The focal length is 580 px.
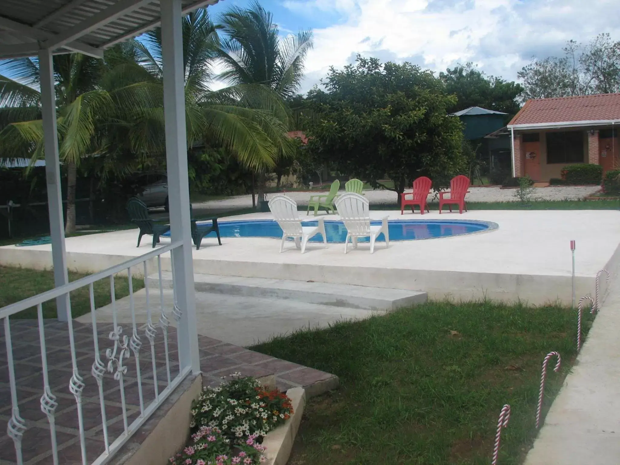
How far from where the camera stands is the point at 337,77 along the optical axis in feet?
60.1

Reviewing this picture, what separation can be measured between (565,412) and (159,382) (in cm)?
253

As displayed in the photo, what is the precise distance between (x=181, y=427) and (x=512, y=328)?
3392 mm

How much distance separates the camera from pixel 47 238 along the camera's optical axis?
1300 centimetres

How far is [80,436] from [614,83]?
44448mm

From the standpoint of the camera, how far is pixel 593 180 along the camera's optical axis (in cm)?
2470

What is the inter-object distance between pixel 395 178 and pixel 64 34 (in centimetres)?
1424

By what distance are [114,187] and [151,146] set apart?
397 centimetres

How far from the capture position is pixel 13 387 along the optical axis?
6.22ft

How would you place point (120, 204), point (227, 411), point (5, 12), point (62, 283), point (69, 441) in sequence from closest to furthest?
point (69, 441) → point (227, 411) → point (5, 12) → point (62, 283) → point (120, 204)

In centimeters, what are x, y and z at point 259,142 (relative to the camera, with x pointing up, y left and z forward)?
(235, 132, 1516)

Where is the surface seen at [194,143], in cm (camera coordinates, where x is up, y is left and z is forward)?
(274, 357, 1800)

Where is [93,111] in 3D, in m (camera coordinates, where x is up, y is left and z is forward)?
(2.79, 4.99, 13.42)

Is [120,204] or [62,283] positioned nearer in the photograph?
[62,283]

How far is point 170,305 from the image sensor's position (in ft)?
23.3

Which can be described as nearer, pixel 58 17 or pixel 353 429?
pixel 353 429

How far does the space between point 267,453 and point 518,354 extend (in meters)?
2.50

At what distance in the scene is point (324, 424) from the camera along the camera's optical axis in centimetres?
379

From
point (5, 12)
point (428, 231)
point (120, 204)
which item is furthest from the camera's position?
point (120, 204)

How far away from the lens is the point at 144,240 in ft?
39.1

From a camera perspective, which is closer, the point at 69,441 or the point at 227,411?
the point at 69,441

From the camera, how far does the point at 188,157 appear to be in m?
20.2

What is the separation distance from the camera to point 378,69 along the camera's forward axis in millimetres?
18297
